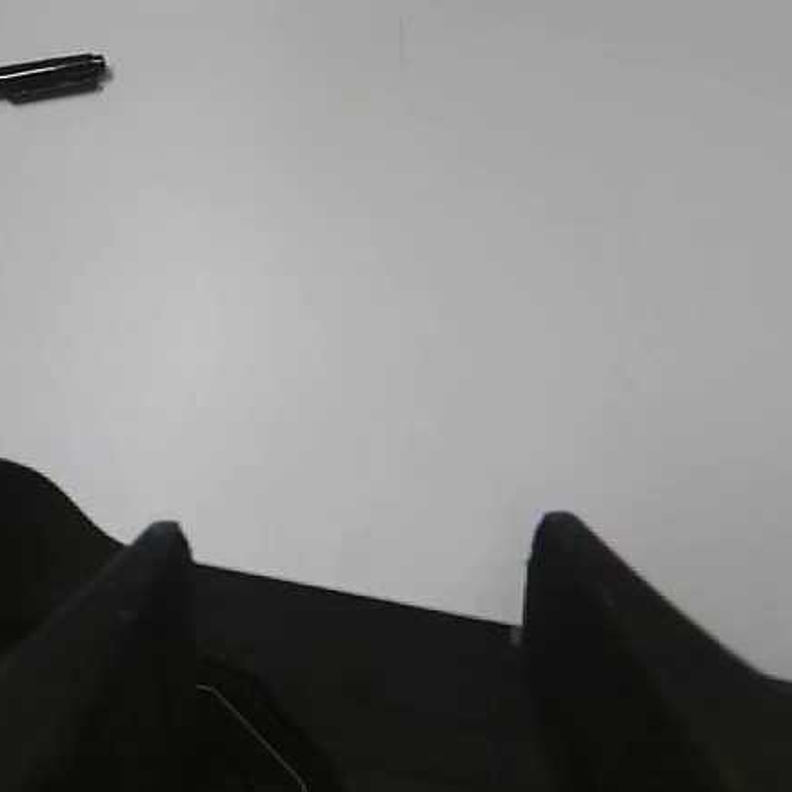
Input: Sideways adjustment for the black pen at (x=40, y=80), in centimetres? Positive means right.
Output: -12.9
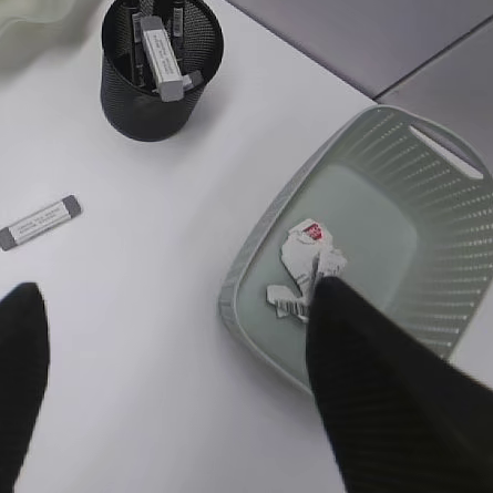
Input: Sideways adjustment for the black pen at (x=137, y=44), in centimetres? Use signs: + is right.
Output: -2.6
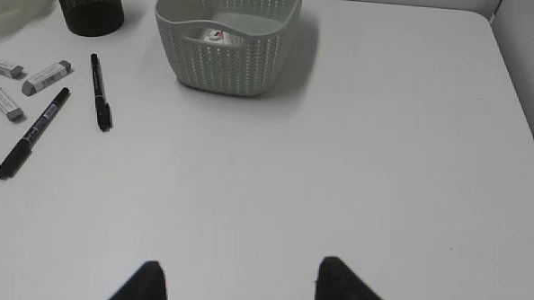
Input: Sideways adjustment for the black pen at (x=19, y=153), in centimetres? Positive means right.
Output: -22.0
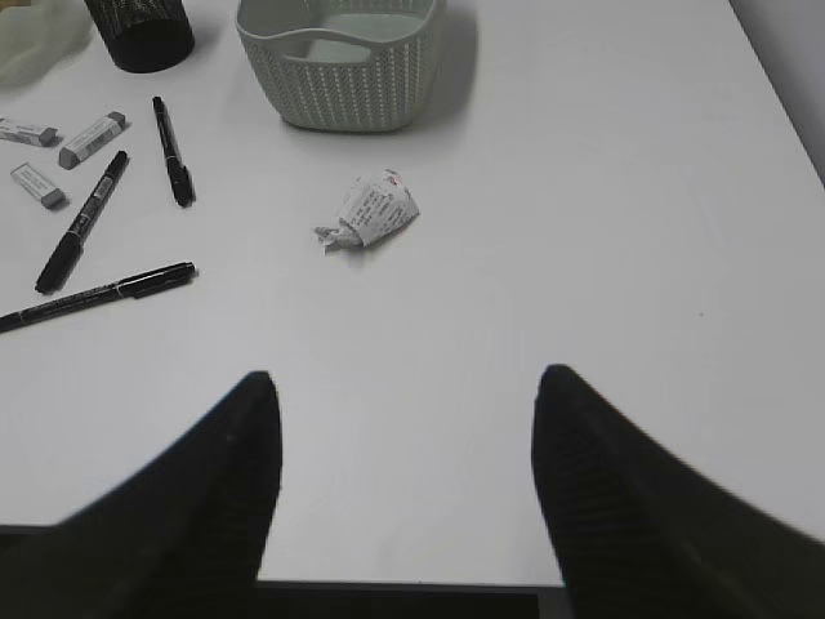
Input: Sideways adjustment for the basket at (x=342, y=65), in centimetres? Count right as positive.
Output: -4.0
